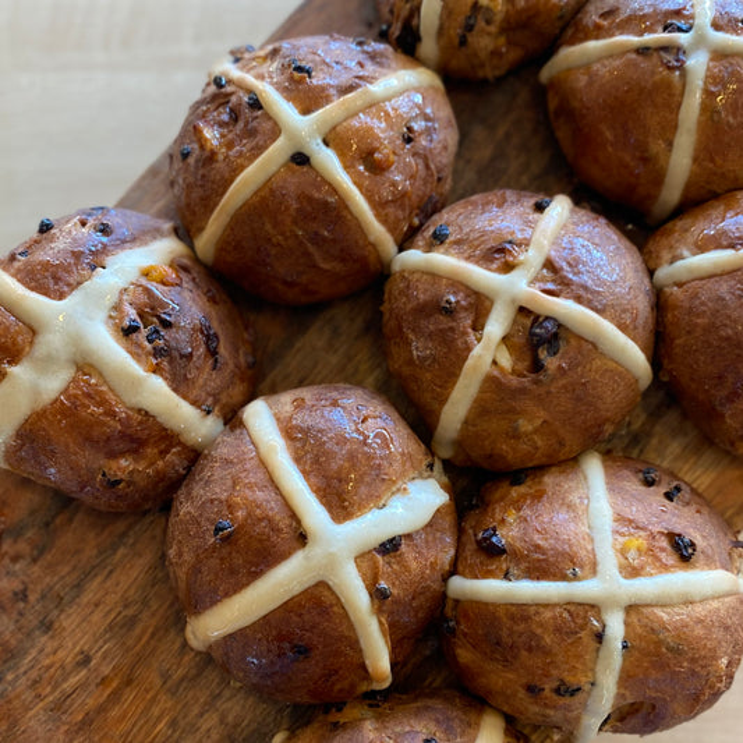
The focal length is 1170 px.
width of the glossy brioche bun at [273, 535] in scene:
8.3 cm
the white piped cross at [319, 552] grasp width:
6.9 cm
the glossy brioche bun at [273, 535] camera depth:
30.1 cm
